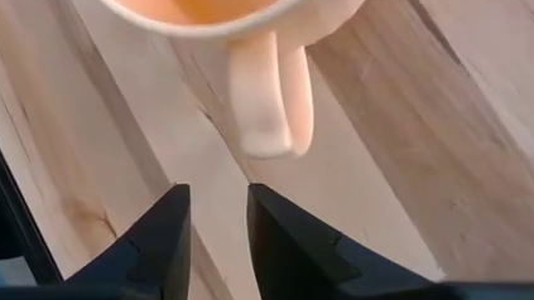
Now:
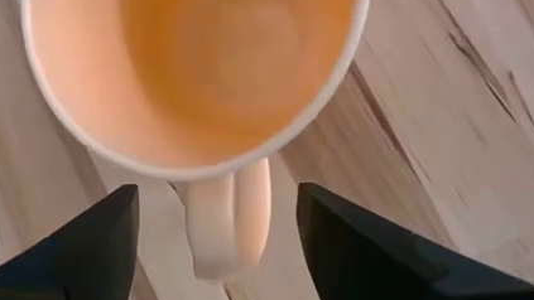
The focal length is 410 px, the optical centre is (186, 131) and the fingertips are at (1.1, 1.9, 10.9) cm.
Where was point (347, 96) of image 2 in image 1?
[389, 2]
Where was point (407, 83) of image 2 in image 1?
out of view
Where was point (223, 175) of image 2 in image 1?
[264, 27]
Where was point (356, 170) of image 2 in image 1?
[403, 80]
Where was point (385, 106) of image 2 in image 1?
[433, 10]
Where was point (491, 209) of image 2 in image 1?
out of view
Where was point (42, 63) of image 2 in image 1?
out of view
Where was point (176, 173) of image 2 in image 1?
[213, 27]
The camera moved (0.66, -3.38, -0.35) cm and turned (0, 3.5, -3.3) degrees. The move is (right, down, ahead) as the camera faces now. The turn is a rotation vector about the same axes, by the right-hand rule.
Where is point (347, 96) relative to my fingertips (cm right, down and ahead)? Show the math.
Match in image 1: (389, 2)
Lens distortion: small
Corrected for the turn = (389, 2) rotated by (0, -3.5, 3.3) degrees = (366, 16)
Disparity in y = 16 - 96 = -80 px
Pixels from centre = 16 - 131 = -115 px
Depth = (focal length × move down - pixels from centre × move ahead) / disparity = (410 × (-3.38) - (-115) × (-0.35)) / (-80) = (-1385.8 - 40.25) / (-80) = -1426.05 / (-80) = 17.8 cm
Right of the camera = (x - centre x) × depth / focal length = (347 - 186) × 17.8 / 410 = 7.0 cm
Down from the camera = (y - centre y) × depth / focal length = (96 - 131) × 17.8 / 410 = -1.5 cm
Offset = (right, down, depth) - fingertips = (7.0, -1.5, 17.8) - (1.1, 1.9, 10.9) = (5.9, -3.4, 6.9) cm
Between the fingers? no
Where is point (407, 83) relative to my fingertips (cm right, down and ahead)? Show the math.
Match in image 1: out of view, so can't triangulate
Estimated depth ≈ 16.5 cm
Right of the camera = (x - centre x) × depth / focal length = (407 - 186) × 16.5 / 410 = 8.9 cm
Down from the camera = (y - centre y) × depth / focal length = (83 - 131) × 16.5 / 410 = -1.9 cm
Offset = (right, down, depth) - fingertips = (8.9, -1.9, 16.5) - (1.1, 1.9, 10.9) = (7.8, -3.8, 5.6) cm
Between the fingers? no
